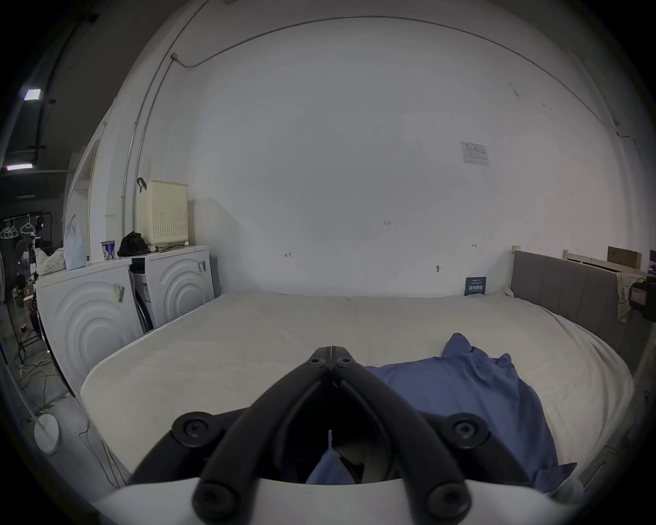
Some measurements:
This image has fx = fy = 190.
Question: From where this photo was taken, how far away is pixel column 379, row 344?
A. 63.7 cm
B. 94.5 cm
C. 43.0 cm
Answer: A. 63.7 cm

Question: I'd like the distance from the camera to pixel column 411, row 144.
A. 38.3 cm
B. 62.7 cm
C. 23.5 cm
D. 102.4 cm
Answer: D. 102.4 cm

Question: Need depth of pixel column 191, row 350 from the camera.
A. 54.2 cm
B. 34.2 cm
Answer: A. 54.2 cm

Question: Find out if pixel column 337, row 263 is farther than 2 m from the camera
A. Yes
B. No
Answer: B. No

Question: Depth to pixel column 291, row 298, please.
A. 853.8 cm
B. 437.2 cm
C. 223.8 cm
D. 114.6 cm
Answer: D. 114.6 cm

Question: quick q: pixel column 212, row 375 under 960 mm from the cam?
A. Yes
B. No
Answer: A. Yes

